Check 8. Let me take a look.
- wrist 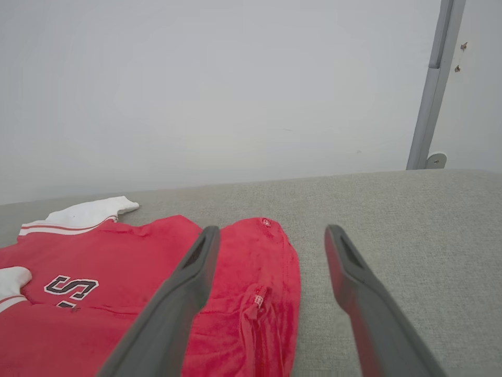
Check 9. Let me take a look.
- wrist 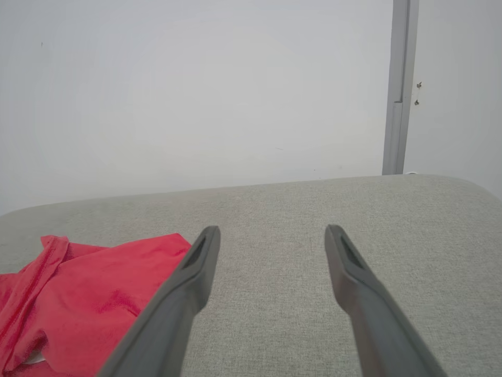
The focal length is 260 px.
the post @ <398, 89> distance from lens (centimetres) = 59
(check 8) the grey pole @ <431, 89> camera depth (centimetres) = 48
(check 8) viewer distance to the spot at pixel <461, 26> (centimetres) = 43
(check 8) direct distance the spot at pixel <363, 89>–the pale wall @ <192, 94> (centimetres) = 32
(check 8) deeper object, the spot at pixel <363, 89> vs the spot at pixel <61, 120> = spot at pixel <61, 120>
